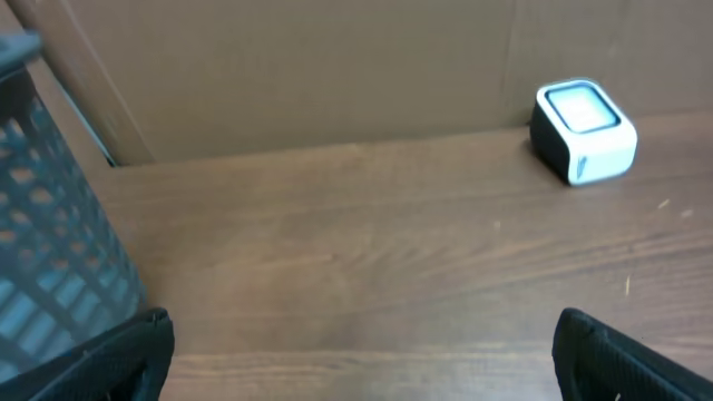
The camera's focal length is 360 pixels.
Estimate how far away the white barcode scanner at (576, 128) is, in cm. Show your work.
Real span ≈ 15.0 cm
Opposite edges: (541, 88), (617, 175)
Span in pixels = √((617 - 541)² + (175 - 88)²) = 116 px
Depth = focal length × real span / span in pixels = 360 × 15.0 / 116 = 46.6 cm
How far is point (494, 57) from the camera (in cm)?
53.5
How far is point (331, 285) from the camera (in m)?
0.404
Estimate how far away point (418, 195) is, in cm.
49.8
